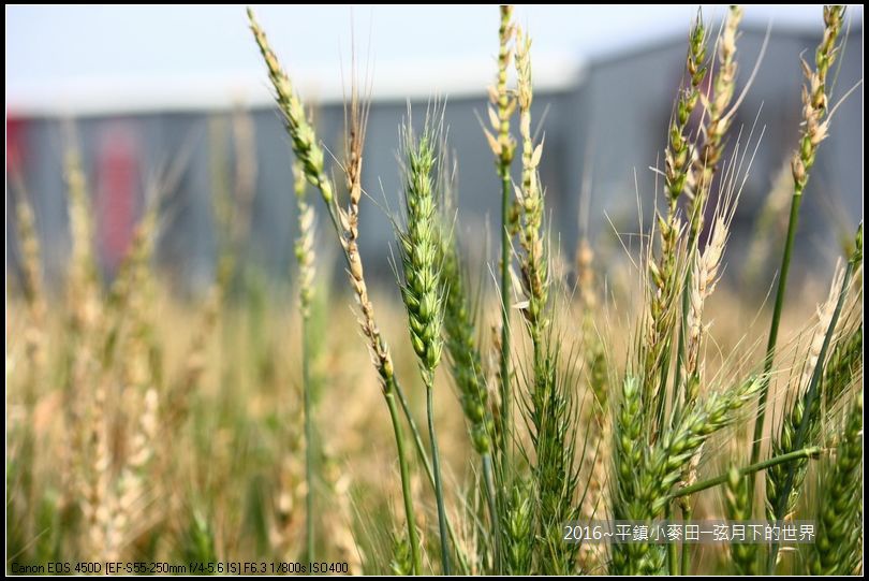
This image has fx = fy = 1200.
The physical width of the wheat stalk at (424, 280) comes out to 0.011 metres.
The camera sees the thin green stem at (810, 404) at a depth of 0.420 metres.
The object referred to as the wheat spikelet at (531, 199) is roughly 0.109 metres long.
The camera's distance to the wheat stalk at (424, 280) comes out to 0.419 metres.
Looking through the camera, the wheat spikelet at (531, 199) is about 0.415 metres away.
